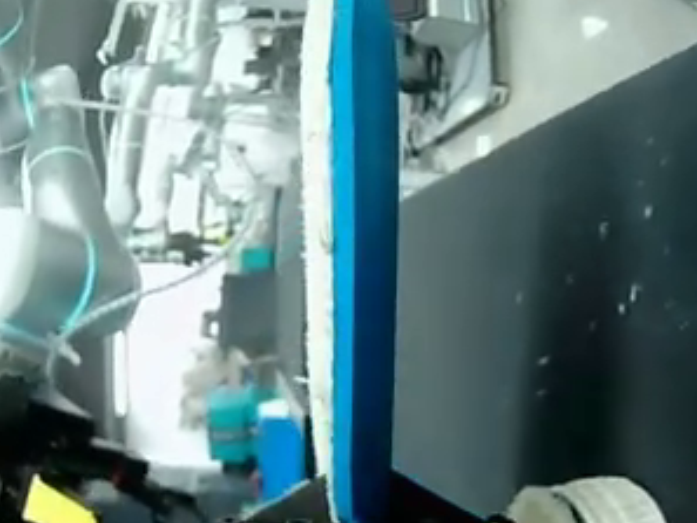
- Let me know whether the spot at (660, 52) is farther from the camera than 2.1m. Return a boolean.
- False
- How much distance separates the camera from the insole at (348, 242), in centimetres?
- It's 7.5cm away.
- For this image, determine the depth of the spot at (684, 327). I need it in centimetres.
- Approximately 16.1cm.
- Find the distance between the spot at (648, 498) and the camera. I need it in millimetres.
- The spot at (648, 498) sits about 162mm away.
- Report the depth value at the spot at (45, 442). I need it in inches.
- I'd estimate 10.2in.
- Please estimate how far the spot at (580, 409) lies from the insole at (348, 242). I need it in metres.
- My estimate is 0.199m.
